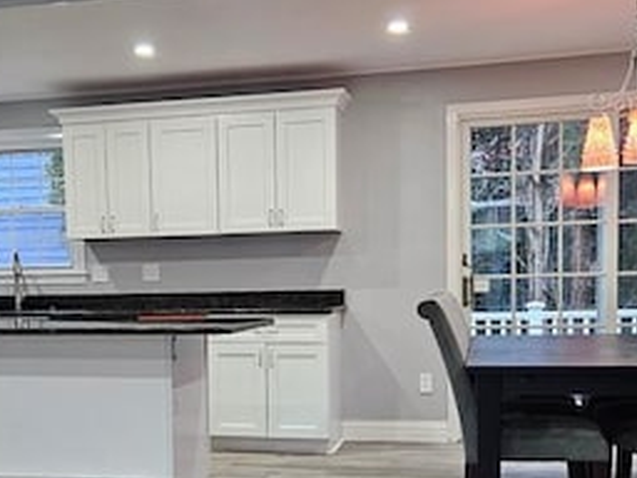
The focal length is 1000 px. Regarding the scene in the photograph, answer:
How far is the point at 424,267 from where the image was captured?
637cm

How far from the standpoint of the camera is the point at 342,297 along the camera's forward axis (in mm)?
6417

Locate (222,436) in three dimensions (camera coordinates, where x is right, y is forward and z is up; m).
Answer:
(-0.59, 6.02, -1.21)

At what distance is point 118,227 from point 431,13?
2.49 metres

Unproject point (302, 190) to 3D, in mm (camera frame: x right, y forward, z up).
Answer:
(-109, 6172, 285)

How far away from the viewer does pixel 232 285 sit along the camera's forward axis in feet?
21.5

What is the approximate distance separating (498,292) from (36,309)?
306 cm

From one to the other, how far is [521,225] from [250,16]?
94.1 inches

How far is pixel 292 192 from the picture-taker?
6.18 m

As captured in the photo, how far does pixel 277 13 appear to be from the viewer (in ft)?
15.9

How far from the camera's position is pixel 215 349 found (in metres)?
6.00

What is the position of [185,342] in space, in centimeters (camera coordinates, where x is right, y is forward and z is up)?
(-60, 442, -46)

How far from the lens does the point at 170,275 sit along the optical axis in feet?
21.7

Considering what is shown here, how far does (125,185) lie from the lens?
636cm

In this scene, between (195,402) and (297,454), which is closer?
(195,402)

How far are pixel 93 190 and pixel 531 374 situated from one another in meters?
3.63

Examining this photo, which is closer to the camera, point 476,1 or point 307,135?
point 476,1

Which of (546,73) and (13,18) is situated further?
(546,73)

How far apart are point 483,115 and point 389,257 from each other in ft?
3.33

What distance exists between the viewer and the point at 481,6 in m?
4.92

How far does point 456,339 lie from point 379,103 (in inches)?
108
